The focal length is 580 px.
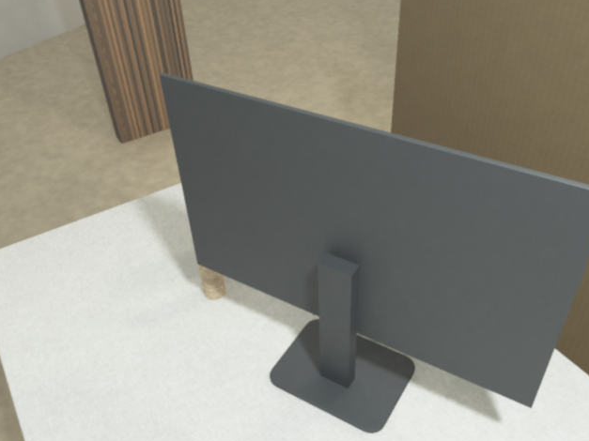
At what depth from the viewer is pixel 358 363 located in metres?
1.034

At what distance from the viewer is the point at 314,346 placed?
42.04 inches

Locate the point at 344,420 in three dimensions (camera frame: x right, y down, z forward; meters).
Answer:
(0.082, 0.329, 0.953)

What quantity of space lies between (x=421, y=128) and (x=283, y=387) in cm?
99.1

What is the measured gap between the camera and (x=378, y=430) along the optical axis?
0.934 m

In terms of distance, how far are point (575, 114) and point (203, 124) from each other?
845 mm

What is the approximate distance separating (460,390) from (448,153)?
50.9cm

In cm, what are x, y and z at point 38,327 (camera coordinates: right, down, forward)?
(-50.1, 21.1, 114.4)

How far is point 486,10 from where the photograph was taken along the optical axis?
4.476ft

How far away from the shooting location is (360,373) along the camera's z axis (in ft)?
3.337

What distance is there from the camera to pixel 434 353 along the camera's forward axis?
0.863 meters

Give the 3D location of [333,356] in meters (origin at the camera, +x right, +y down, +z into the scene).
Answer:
(0.064, 0.224, 0.963)

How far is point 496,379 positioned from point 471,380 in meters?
0.041

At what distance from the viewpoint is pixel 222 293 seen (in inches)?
46.51

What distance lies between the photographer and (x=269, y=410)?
0.979 metres

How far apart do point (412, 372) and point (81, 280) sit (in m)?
0.713

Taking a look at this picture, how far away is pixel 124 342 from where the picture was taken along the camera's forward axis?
1106 mm

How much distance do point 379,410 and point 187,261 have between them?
53.9 cm

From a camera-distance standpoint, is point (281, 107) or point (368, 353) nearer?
point (281, 107)
